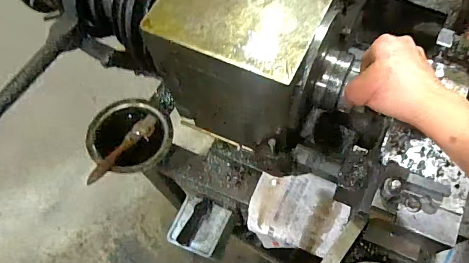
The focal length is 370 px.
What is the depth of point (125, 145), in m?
0.594
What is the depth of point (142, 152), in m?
0.594
